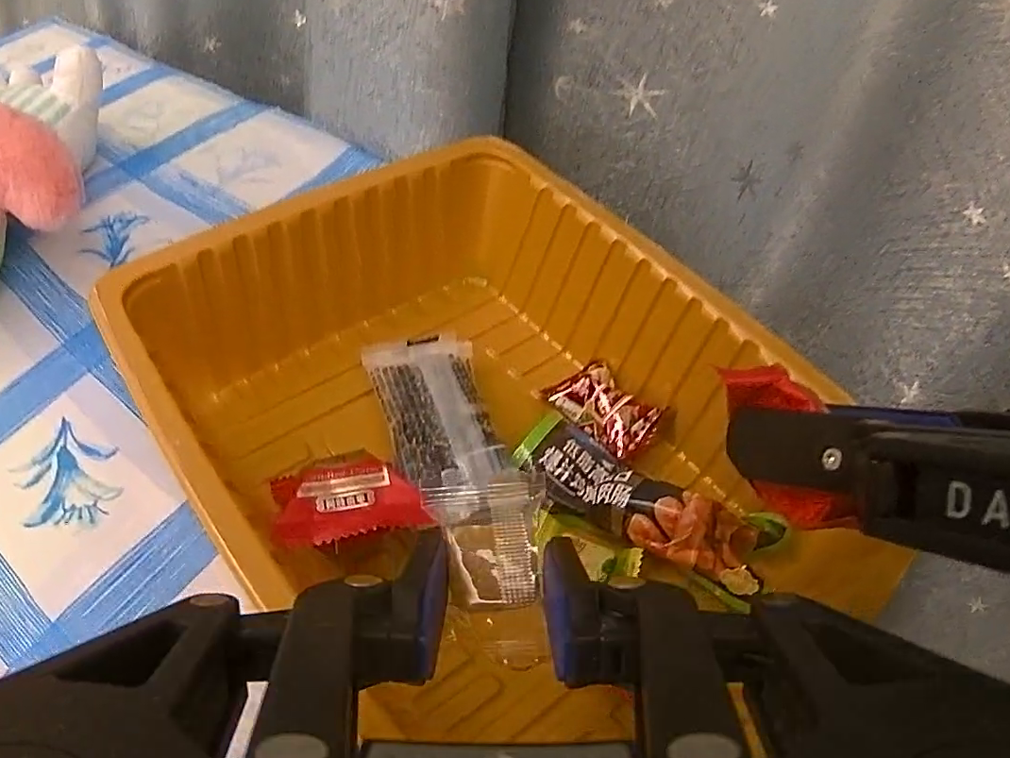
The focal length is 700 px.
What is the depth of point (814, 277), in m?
0.359
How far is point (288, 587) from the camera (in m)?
0.175
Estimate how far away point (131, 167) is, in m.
0.399
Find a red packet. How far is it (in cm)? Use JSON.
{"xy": [346, 496], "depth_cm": 21.9}
